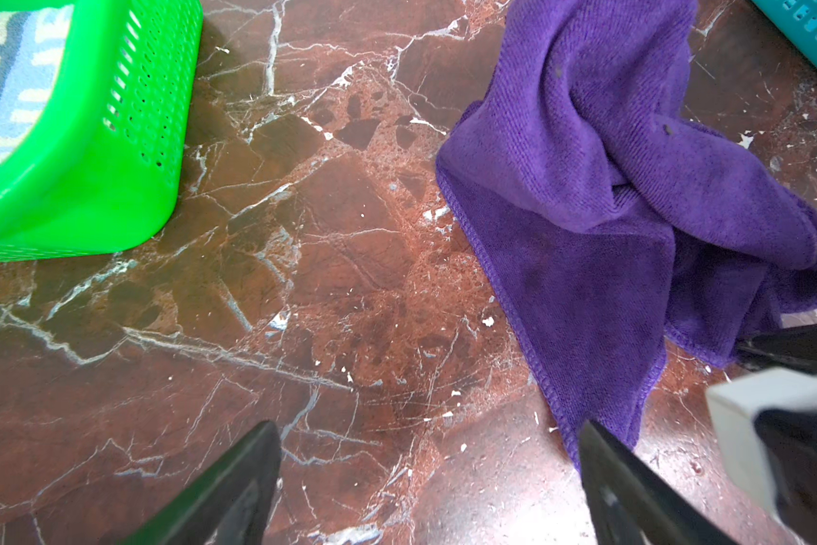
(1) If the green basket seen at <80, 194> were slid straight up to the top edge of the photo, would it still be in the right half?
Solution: no
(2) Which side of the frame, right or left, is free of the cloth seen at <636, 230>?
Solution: left
